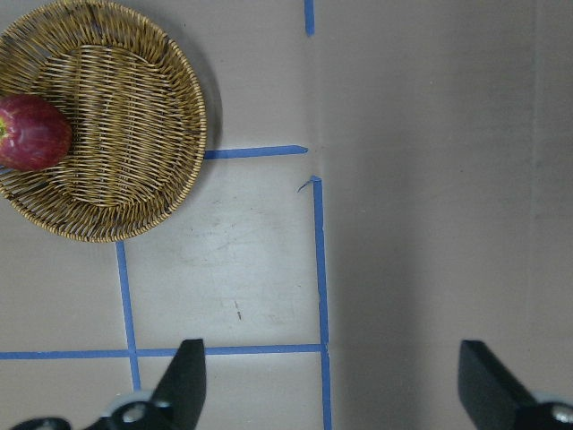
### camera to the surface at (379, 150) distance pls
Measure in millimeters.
459 mm

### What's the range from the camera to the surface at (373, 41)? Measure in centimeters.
44.4 cm

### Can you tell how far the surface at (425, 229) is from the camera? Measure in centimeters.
46.9 cm

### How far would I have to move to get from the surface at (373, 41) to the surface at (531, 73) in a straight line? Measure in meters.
0.172 m

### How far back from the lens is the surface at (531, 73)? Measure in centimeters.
44.2 cm

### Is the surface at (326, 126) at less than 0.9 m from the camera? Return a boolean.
true

